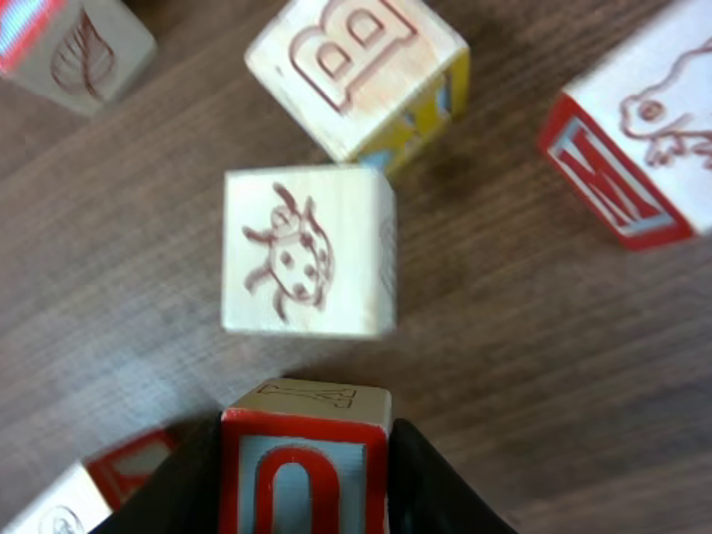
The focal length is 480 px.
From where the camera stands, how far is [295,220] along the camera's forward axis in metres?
0.09

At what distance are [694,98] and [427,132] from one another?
0.05 metres

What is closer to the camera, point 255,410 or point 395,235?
point 255,410

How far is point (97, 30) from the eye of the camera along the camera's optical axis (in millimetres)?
112

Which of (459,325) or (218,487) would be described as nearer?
(218,487)

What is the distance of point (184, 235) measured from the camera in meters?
0.12

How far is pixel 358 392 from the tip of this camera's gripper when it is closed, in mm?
17

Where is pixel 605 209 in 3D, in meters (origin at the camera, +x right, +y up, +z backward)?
(0.049, 0.011, -0.101)

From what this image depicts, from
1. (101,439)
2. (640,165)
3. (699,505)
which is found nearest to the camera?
(640,165)

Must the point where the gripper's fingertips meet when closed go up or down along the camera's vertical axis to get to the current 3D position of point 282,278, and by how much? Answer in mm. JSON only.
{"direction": "up", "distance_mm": 33}

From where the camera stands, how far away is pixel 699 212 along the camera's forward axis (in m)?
0.08

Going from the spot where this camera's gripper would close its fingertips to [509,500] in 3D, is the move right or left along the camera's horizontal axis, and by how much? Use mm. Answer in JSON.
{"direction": "right", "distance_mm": 43}

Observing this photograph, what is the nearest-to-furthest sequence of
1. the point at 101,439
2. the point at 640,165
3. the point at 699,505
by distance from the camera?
the point at 640,165 → the point at 699,505 → the point at 101,439

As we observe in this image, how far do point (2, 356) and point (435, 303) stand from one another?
0.13 metres

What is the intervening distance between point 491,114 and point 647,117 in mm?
38

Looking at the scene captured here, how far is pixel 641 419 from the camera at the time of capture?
0.338ft

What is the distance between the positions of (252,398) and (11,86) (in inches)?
5.17

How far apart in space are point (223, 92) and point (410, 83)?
0.06 meters

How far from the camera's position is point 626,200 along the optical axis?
89mm

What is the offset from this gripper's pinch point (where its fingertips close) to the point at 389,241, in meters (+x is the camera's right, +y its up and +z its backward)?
(0.017, 0.040, -0.005)

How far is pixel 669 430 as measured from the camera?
0.10m

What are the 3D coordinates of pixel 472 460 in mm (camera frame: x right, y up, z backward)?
(25, -43, -109)

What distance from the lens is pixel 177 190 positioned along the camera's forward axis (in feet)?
0.41

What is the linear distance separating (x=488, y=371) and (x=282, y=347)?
48mm

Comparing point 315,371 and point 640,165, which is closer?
point 640,165

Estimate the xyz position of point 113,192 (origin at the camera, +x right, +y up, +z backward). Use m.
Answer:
(-0.069, 0.021, -0.130)

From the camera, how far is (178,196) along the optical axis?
0.13 meters
